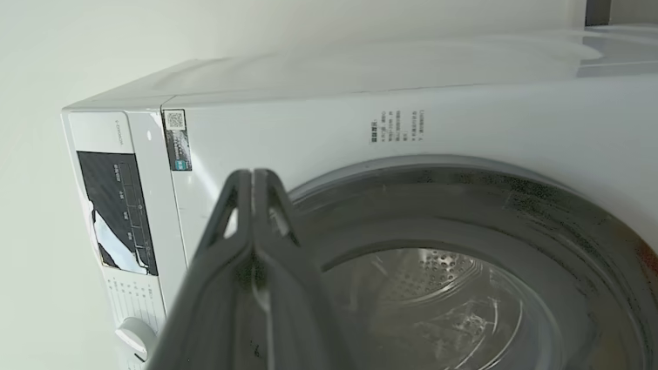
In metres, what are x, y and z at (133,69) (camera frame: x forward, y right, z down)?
(0.974, -0.479, -0.287)

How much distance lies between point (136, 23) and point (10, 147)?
51.7 centimetres

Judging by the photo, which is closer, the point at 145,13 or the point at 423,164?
the point at 423,164

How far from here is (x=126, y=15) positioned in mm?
936

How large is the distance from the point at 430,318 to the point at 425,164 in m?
0.254

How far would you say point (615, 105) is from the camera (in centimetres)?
41.1

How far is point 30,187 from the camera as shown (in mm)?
1067

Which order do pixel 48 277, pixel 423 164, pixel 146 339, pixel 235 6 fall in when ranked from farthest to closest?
pixel 48 277
pixel 235 6
pixel 146 339
pixel 423 164

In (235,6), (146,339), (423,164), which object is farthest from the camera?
(235,6)

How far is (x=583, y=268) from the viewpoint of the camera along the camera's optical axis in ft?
1.440

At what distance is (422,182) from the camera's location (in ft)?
1.287

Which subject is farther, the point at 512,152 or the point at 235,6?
the point at 235,6

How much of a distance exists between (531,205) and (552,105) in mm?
90

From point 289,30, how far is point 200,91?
541mm

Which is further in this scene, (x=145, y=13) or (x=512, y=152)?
(x=145, y=13)

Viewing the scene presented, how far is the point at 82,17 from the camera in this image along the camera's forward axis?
935mm

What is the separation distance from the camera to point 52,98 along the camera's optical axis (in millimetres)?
993

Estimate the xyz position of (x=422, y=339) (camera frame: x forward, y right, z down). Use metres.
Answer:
(0.577, 0.112, 0.191)

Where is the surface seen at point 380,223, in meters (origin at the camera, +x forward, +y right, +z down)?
(0.419, 0.045, 0.034)

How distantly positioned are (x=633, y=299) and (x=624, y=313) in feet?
0.062

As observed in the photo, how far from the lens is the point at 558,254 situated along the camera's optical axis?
0.436 meters

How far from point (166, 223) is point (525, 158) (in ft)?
1.192

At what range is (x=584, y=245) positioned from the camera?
425 millimetres
